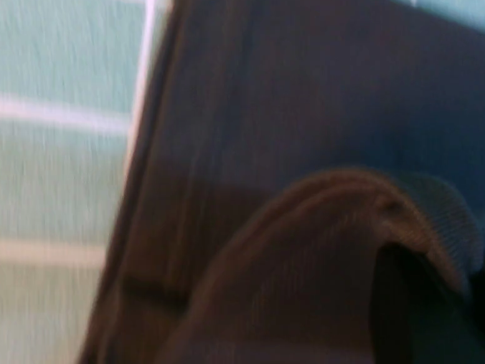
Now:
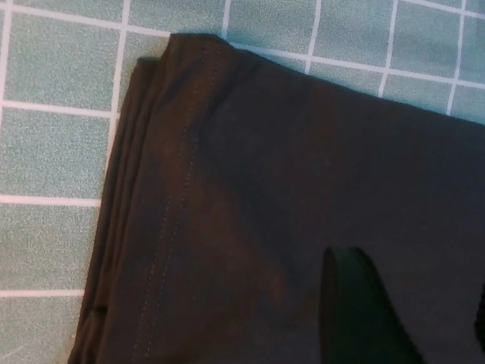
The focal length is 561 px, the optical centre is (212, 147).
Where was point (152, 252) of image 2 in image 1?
[204, 202]
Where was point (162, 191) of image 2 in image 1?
[223, 114]
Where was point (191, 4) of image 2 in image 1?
out of view
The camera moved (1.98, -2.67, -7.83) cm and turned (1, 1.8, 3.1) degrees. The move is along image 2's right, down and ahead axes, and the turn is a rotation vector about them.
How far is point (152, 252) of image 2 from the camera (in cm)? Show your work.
Match in image 1: (204, 202)
Lens distortion: small
Without the rotation = (204, 202) rotated by (-1, -1.8, -3.1) degrees = (190, 213)
Disparity in y = 213 − 252 = -39 px
Pixels from centre = 213 − 147 = 66 px
Depth = (focal length × move down − pixels from centre × move ahead) / disparity = (561 × (-2.67) − 66 × (-7.83)) / (-39) = (-1497.87 − (-516.78)) / (-39) = -981.09 / (-39) = 25.2 cm
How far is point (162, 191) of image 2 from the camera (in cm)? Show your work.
Match in image 1: (223, 114)
Lens distortion: small
Without the rotation = (223, 114) rotated by (-1, -1.8, -3.1) degrees = (204, 124)
Disparity in y = 124 − 191 = -67 px
Pixels from centre = 124 − 147 = -23 px
Depth = (focal length × move down − pixels from centre × move ahead) / disparity = (561 × (-2.67) − (-23) × (-7.83)) / (-67) = (-1497.87 − 180.09) / (-67) = -1677.96 / (-67) = 25.0 cm
